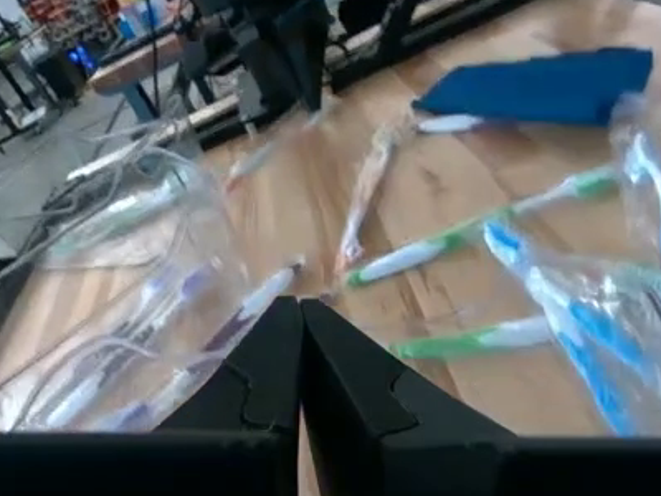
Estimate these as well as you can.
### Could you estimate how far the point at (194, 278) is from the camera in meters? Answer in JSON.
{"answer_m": 0.465}

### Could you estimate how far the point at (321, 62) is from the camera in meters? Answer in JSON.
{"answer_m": 0.445}

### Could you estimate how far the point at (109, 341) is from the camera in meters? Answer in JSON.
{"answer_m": 0.442}

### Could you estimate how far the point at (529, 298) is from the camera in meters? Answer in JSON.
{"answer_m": 0.327}

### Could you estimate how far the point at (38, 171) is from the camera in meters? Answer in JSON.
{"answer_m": 4.223}

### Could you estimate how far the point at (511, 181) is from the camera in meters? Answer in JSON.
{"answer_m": 0.422}

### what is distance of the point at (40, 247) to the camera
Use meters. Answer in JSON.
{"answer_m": 0.641}

